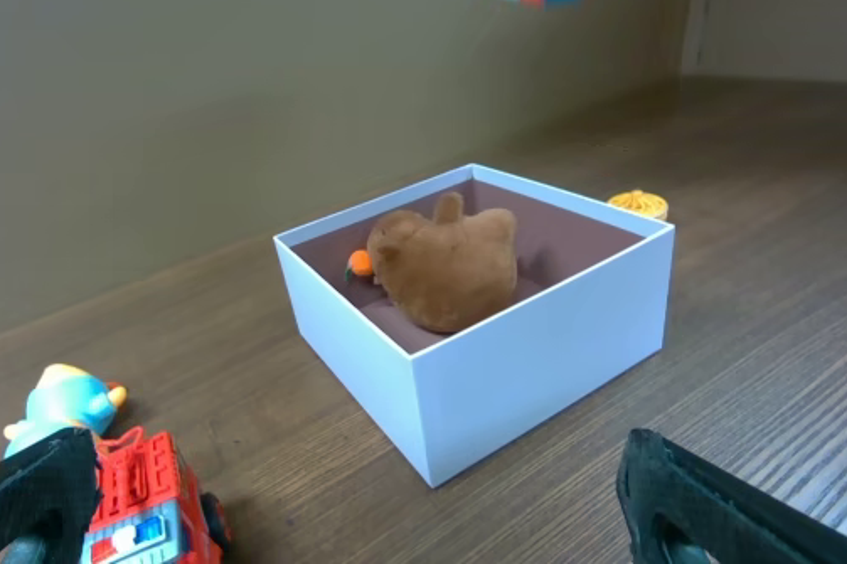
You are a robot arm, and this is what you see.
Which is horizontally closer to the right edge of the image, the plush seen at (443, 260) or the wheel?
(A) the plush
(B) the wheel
A
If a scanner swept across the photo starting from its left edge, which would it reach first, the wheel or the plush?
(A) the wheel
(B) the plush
A
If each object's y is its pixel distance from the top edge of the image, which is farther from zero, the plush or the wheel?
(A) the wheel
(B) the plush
A
